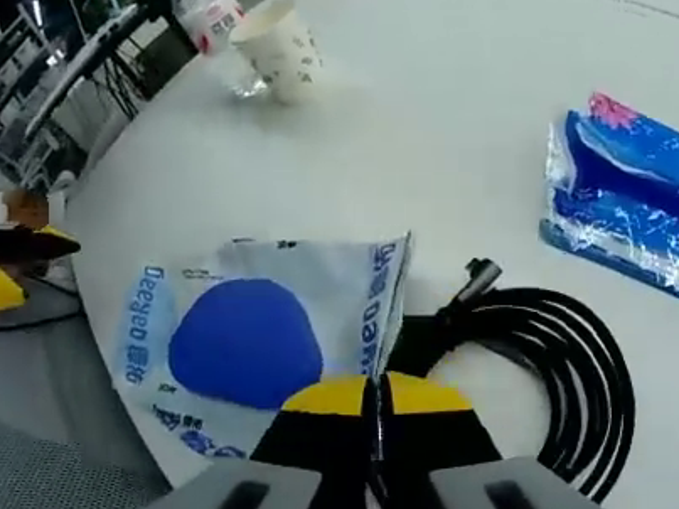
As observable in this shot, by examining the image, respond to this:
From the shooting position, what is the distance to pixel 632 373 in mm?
113

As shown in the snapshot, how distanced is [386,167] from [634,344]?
7.03 inches

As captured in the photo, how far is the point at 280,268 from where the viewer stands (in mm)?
208

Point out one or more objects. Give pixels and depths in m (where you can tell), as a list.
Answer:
- paper cup (283, 56): 0.253 m
- round white table (486, 75): 0.228 m
- coiled black cable (553, 378)
- water bottle (203, 14)
- blue tissue pack (659, 203): 0.125 m

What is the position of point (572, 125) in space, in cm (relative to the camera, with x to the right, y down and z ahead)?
(11.9, -6.4, 14.5)

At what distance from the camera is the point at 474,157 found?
200 mm

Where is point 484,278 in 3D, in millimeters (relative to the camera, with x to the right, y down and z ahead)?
(64, 12, 149)

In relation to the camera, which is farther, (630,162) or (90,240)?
(90,240)

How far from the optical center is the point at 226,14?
26.4 cm

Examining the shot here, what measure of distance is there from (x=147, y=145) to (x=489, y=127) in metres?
0.406

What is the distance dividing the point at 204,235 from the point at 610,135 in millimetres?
291

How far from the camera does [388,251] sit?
0.185m

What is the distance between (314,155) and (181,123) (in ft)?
0.775

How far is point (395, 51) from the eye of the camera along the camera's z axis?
11.20 inches

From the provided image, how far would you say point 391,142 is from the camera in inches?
9.14

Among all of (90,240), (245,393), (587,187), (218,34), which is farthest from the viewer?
(90,240)

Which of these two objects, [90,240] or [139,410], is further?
[90,240]

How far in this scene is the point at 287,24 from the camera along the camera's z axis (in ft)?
0.759
